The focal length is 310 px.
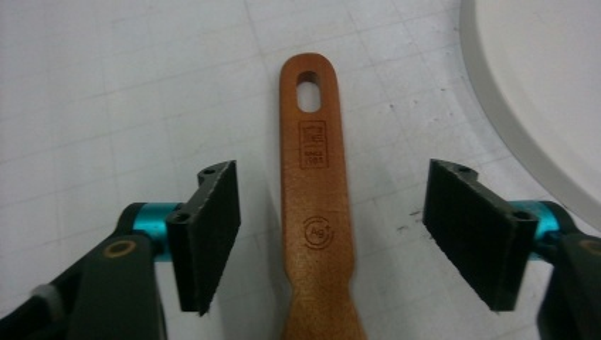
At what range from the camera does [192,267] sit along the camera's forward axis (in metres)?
0.064

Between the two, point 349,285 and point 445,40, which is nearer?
point 349,285

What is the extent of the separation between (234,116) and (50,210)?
79 mm

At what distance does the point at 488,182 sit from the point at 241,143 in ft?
0.328

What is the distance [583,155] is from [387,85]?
7.7 centimetres

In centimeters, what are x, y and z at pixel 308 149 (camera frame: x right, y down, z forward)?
(0.3, -0.8, 11.8)

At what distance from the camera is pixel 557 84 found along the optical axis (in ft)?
0.407

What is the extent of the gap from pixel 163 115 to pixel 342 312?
105 mm

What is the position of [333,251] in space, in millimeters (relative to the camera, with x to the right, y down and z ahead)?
(11, 28, 105)

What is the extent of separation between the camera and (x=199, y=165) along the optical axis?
12.3cm

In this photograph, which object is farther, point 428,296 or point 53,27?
point 53,27

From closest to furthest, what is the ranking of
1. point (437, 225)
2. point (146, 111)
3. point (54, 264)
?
point (437, 225) < point (54, 264) < point (146, 111)

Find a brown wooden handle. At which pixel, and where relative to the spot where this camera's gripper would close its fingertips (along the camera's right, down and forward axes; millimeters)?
[316,206], offset (-3, 6, -2)

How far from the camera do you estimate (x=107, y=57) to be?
141 mm

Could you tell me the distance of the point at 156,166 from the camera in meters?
0.123

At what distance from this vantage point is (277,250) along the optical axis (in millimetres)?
113

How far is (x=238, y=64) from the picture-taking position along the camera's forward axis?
0.139 metres

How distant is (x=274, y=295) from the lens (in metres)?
0.108
